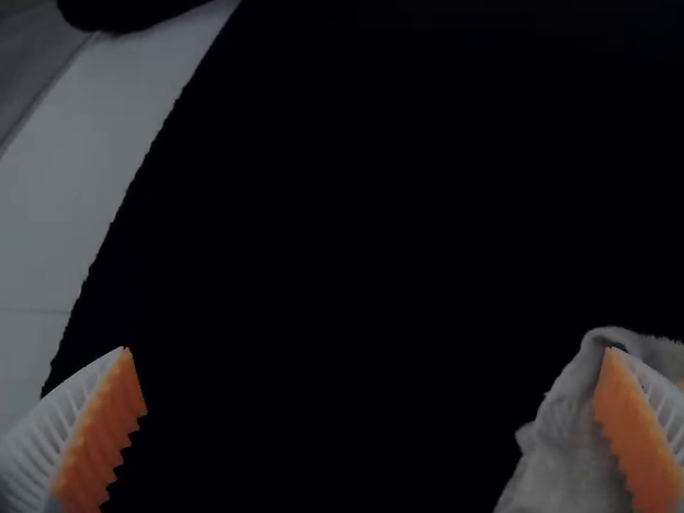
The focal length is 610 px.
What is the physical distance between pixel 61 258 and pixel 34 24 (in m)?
3.647

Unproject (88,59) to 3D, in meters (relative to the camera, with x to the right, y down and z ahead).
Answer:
(-0.319, -0.245, 0.647)

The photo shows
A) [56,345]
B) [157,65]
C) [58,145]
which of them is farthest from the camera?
[157,65]

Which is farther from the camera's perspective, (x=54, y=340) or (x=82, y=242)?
(x=82, y=242)

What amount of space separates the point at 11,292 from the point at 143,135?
0.626ft

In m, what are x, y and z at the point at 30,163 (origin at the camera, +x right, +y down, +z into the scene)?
(-0.303, -0.090, 0.499)

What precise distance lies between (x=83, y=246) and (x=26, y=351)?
0.097 meters

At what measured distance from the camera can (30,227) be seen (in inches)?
16.98

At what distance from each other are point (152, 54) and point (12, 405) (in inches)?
17.58

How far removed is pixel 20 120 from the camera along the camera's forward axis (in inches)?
86.87

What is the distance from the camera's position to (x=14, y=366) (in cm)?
33.6

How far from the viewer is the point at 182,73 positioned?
575 mm

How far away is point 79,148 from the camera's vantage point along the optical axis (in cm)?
50.2

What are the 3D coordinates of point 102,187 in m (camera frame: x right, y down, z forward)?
(-0.197, -0.056, 0.454)

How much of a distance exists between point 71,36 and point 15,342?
3052 millimetres

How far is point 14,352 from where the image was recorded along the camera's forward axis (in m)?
0.344

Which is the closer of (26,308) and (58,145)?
(26,308)

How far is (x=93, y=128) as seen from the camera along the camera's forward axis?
0.523m

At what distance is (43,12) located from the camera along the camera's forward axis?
329.6 centimetres

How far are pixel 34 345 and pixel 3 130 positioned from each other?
91.21 inches

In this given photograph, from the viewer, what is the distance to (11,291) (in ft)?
1.262

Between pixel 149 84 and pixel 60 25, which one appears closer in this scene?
pixel 149 84

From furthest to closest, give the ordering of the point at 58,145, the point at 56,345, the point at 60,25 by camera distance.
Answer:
the point at 60,25 → the point at 58,145 → the point at 56,345
